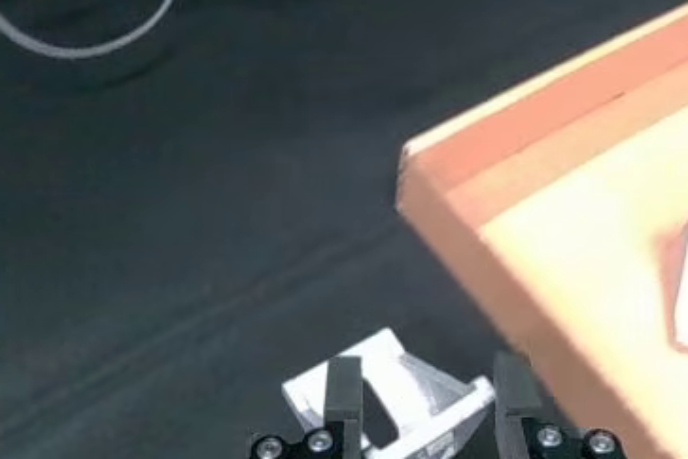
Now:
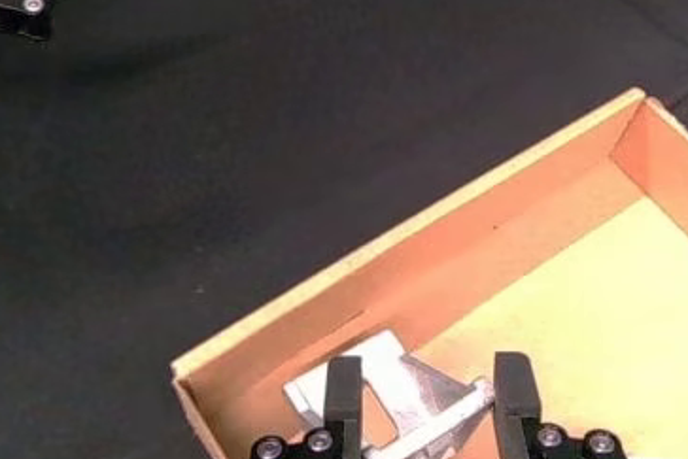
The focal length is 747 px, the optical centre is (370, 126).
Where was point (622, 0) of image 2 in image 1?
out of view
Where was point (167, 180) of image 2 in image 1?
[358, 60]
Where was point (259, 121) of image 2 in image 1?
[424, 23]
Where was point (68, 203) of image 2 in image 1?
[287, 73]
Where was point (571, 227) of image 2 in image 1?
[681, 97]
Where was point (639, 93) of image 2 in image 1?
out of view
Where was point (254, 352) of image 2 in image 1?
[453, 152]
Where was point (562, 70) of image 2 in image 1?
out of view
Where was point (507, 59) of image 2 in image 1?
out of view
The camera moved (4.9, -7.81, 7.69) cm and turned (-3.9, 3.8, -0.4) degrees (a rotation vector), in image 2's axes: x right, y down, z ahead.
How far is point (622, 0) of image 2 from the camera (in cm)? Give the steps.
Match in image 1: out of view, so can't triangulate
Estimated depth ≈ 38.3 cm
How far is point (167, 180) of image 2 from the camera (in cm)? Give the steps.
Match in image 1: (358, 60)
Lens distortion: small
With the camera's turn undone = (358, 60) rotated by (3.9, -3.8, 0.4) degrees = (309, 8)
Disparity in y = 8 - 180 = -172 px
Pixels from centre = 8 - 126 = -118 px
Depth = (focal length * move down - pixels from centre * move ahead) / disparity = (747 * (-7.81) - (-118) * 7.69) / (-172) = (-5834.07 - (-907.42)) / (-172) = -4926.65 / (-172) = 28.6 cm
